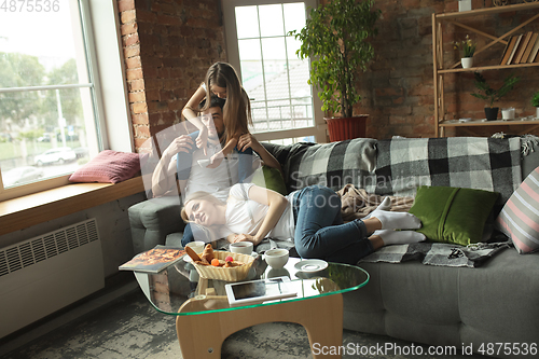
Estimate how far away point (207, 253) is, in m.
1.553
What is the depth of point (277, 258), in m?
1.543
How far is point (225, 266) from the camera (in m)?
1.516
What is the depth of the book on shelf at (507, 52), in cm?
315.8
